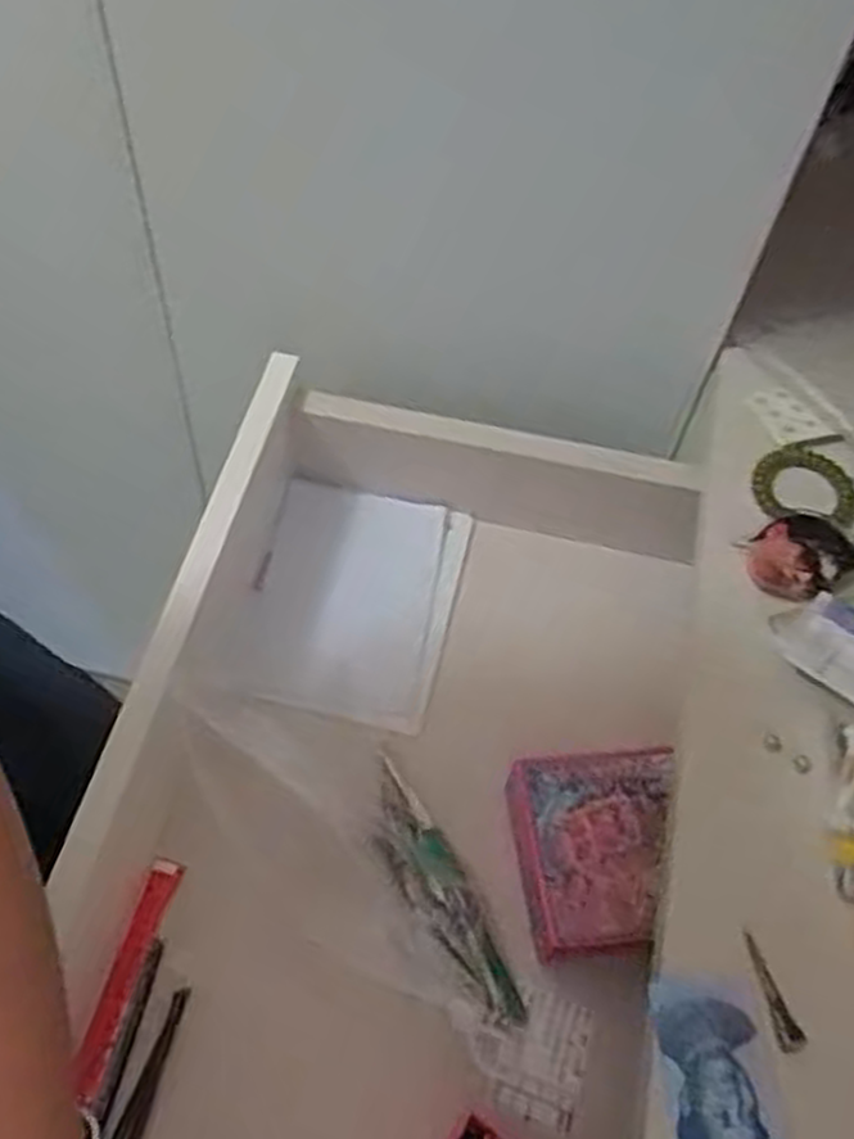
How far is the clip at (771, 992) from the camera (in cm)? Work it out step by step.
Endpoints: (742, 932), (804, 1050)
Actual span ≈ 5.2 cm
Span in the image = √((804 − 742)² + (1050 − 932)²) = 133 px
Focal length ≈ 990 px
Depth = focal length × actual span / span in the image = 990 × 5.2 / 133 = 38.7 cm
